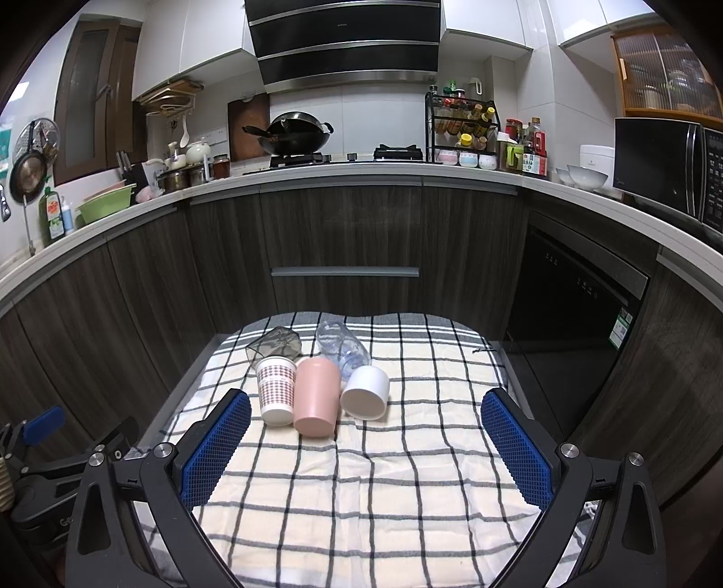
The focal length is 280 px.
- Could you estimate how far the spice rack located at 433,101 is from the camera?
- ~40.0 inches.
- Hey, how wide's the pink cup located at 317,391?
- ~2.6 inches.
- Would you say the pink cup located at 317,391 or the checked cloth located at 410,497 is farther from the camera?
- The pink cup.
